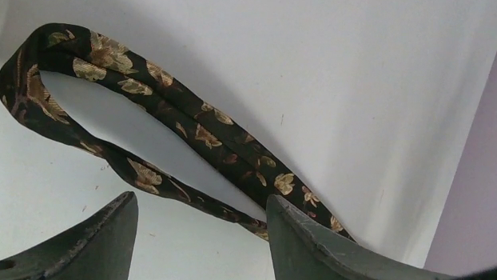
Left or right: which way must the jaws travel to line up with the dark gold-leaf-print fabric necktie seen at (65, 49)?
Left
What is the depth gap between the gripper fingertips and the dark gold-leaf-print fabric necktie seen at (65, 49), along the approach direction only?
Approximately 6.7 centimetres
